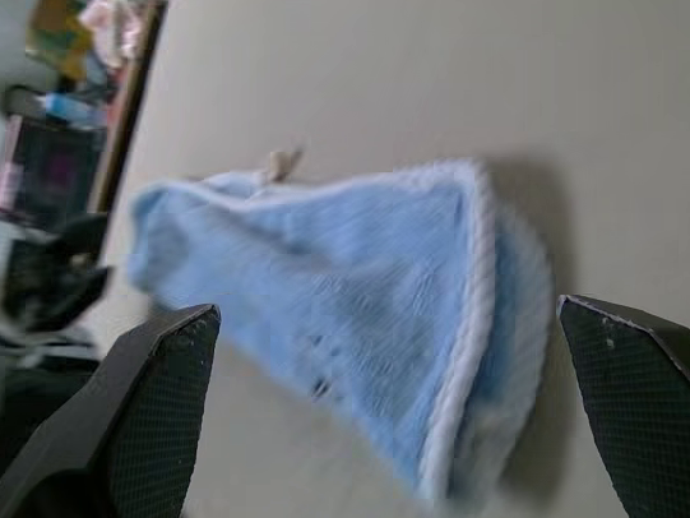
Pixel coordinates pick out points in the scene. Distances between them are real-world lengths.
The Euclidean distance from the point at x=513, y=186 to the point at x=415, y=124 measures 3 in.
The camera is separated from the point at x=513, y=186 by 7 in.
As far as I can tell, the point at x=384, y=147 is 9 in from the camera.
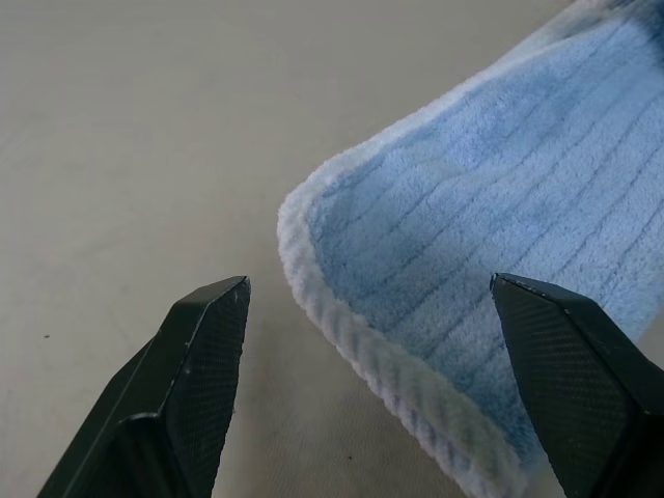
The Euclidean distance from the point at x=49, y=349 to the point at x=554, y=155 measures 7 in.
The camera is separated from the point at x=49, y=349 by 5 in.
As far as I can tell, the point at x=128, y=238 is 6 in from the camera.
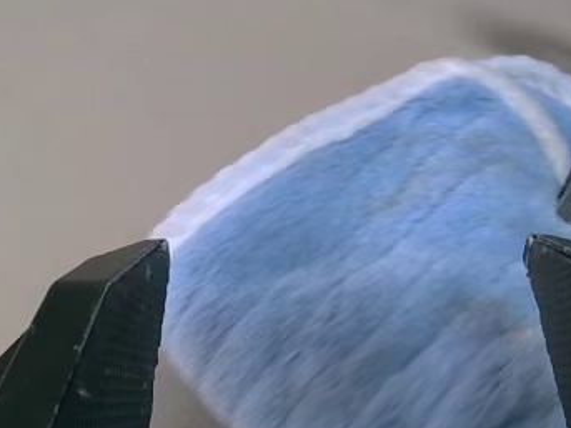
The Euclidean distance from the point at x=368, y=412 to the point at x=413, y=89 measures 4 in.
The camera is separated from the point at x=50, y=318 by 3 in.
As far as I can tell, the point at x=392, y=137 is 7 in from the camera.
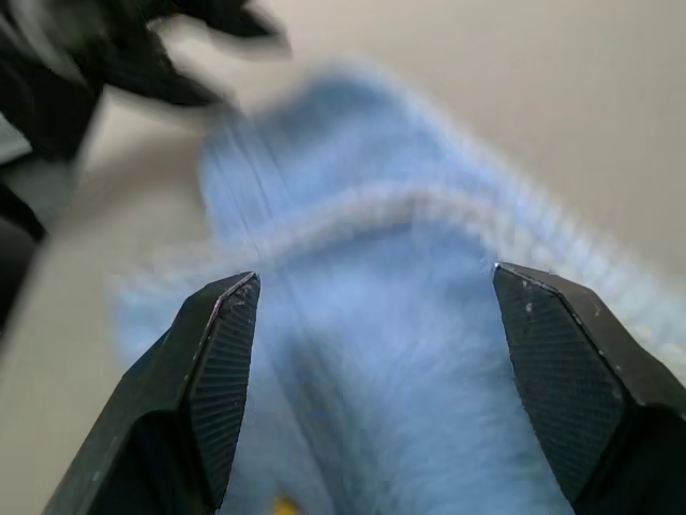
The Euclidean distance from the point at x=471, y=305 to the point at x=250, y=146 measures 6 in.
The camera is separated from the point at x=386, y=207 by 6 in.
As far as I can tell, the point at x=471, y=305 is 4 in from the camera.
